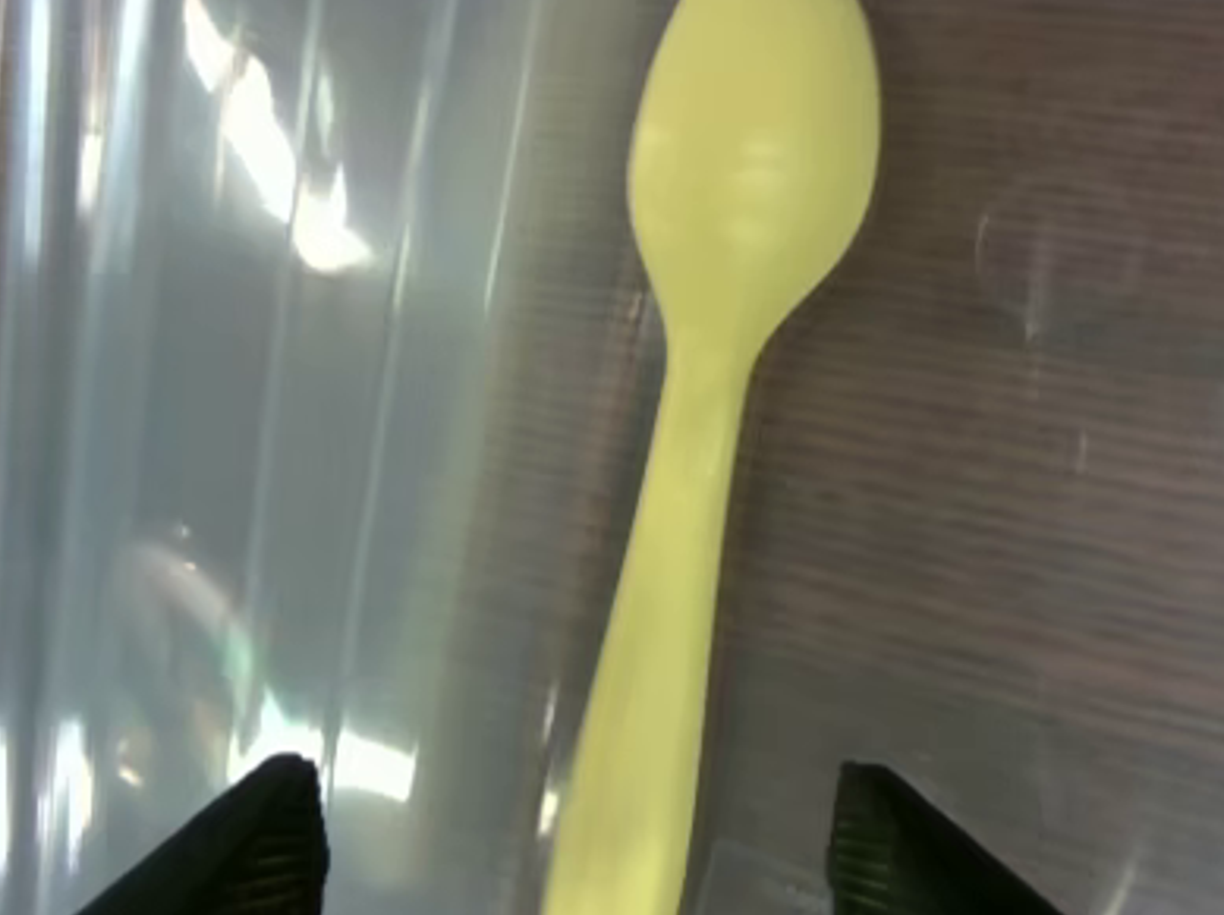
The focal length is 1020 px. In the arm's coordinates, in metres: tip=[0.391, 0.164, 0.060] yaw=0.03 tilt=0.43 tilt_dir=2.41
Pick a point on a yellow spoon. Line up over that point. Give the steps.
Yellow spoon: pixel (756, 127)
Spot straight below the gripper: (713, 607)
Error right in the image ≈ 0.005 m
Error up in the image ≈ 0.071 m
Image right, in the arm's axes = (cos(yaw), sin(yaw)) = (cos(0.03), sin(0.03)) = (1.000, 0.030)
Image up, in the arm's axes = (-sin(yaw), cos(yaw)) = (-0.030, 1.000)
Move = error right * image right + error up * image up = 0.005 * (1.000, 0.030) + 0.071 * (-0.030, 1.000) = (0.003, 0.071) m
New position = tip + move = (0.391, 0.164) + (0.003, 0.071) = (0.394, 0.235) m
Distance to move = sqrt(0.003^2 + 0.071^2) = 0.071 m
Already lined up (within 0.02 m)? 0.071 >= 0.02, so no
